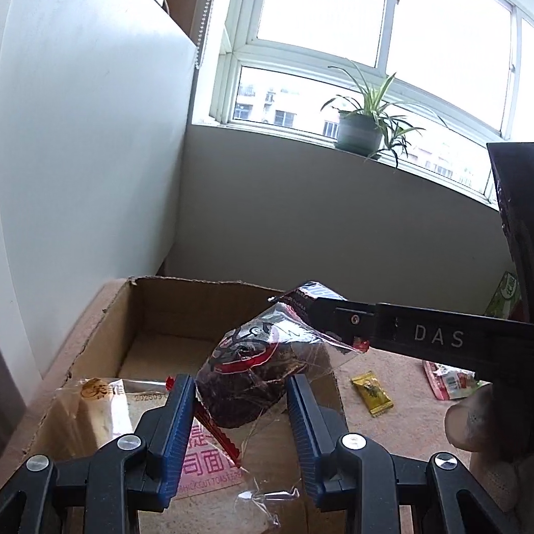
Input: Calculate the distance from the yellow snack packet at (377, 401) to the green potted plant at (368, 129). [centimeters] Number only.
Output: 73.2
